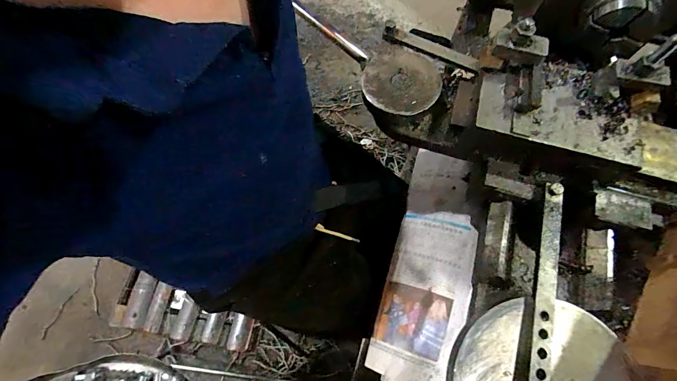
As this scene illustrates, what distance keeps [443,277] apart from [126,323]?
1.743 ft

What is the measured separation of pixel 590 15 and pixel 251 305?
23.20 inches

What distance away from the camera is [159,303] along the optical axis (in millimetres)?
598

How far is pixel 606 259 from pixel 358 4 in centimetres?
168.0

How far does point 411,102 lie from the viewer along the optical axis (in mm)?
417

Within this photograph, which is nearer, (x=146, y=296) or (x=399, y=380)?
(x=399, y=380)

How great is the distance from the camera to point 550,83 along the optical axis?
39.3 centimetres

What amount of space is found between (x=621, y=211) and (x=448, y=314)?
23.9 cm

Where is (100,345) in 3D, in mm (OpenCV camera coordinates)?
(-754, 493, 1078)

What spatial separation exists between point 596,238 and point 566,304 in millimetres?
105

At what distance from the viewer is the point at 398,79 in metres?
0.433

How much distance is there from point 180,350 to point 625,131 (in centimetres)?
123.7

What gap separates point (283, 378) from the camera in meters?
1.075

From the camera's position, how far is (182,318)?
592 millimetres

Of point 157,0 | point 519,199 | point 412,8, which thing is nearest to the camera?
point 157,0

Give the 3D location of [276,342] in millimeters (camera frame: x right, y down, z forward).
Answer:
(-203, 500, 1119)

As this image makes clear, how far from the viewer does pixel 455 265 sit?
1.571 feet

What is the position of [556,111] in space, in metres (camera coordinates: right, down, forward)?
(0.243, -0.088, 0.380)

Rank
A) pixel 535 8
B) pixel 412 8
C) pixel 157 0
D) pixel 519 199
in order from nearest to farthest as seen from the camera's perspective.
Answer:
pixel 157 0 → pixel 519 199 → pixel 535 8 → pixel 412 8

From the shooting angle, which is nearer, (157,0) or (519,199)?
(157,0)

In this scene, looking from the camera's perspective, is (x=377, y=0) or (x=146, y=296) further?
(x=377, y=0)

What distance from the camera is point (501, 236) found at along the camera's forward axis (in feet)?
1.312

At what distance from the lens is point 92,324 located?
3.600 feet
